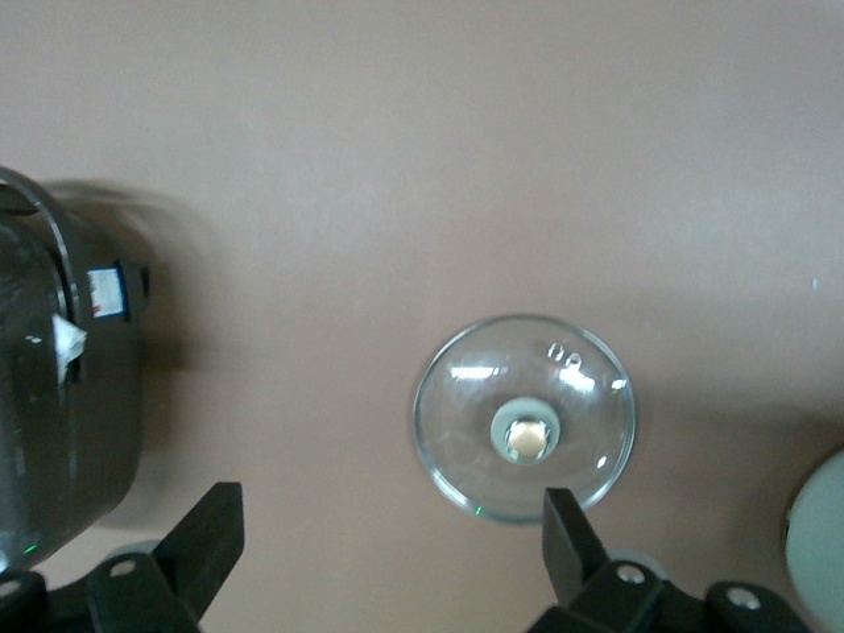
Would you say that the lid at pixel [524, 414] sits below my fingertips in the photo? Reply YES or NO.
NO

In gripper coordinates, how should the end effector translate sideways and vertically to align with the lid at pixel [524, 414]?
right 10.9 centimeters; down 6.3 centimeters

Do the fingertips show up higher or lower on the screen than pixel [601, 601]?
higher

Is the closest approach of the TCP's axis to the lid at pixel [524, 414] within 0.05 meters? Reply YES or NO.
NO

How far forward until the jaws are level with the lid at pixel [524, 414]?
around 35.1 centimeters

